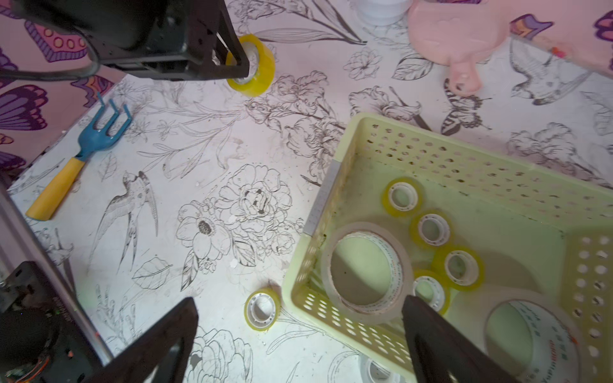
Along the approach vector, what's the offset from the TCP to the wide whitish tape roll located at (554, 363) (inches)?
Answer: Estimated 2.2 in.
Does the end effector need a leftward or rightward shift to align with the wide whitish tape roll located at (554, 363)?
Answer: Looks like right.
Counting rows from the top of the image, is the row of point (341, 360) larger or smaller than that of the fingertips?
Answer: The row number is larger for point (341, 360).
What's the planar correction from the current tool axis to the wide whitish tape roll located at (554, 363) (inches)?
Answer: It's 9.7 in to the right and 5.8 in down.
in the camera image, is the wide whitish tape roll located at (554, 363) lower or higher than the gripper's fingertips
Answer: In the camera image, the wide whitish tape roll located at (554, 363) appears lower than the gripper's fingertips.
